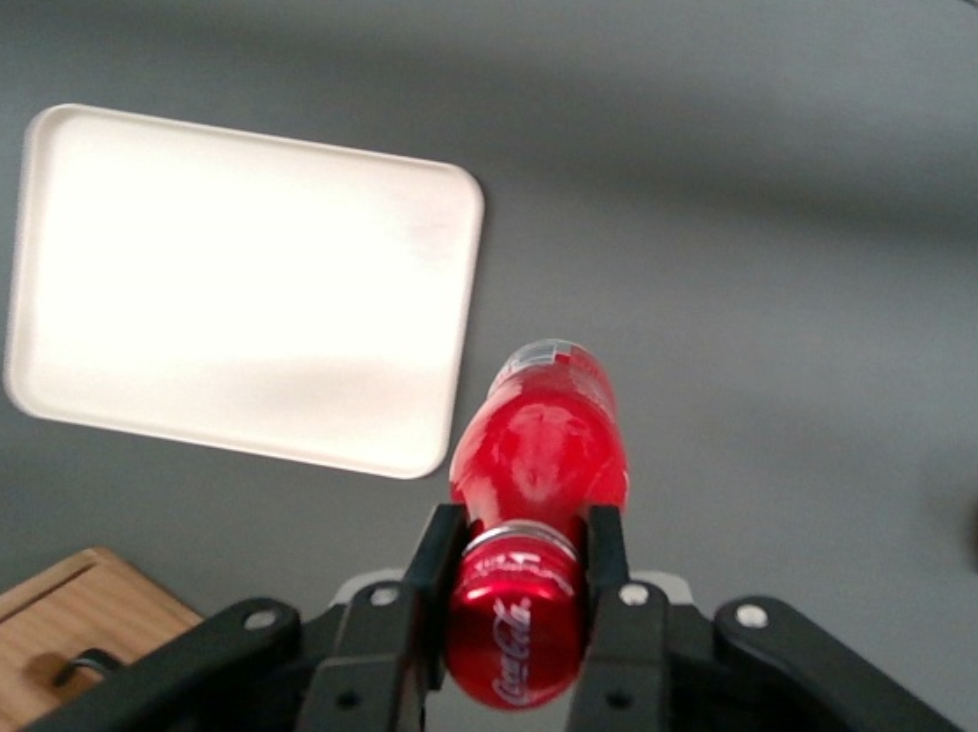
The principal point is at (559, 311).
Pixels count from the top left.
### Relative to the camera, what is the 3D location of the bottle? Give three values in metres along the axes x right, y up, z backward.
(-0.006, -0.039, -0.150)

